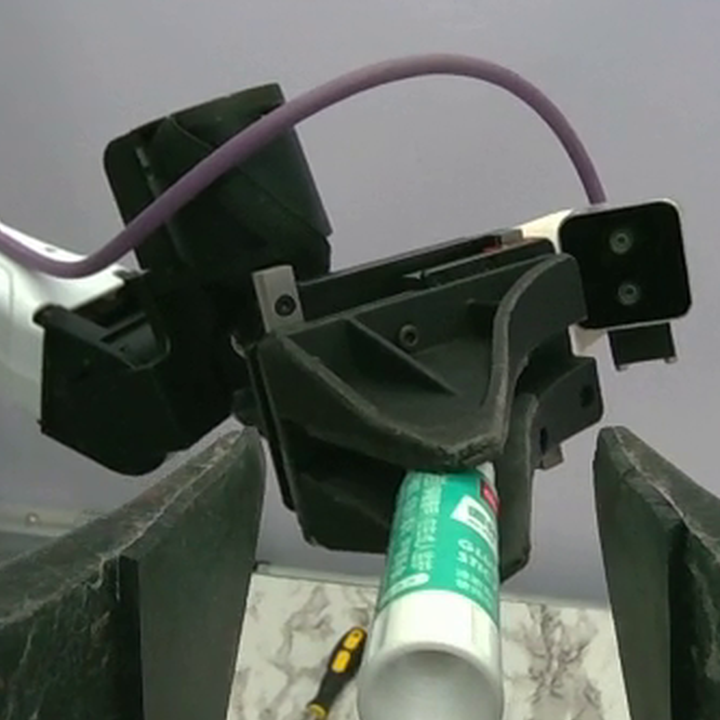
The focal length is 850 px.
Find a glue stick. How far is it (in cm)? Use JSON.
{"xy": [433, 664], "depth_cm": 10.9}
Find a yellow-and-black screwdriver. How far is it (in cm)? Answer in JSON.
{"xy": [340, 671], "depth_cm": 68.0}
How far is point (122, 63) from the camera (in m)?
0.642
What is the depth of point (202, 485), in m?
0.117
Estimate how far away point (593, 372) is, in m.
0.269
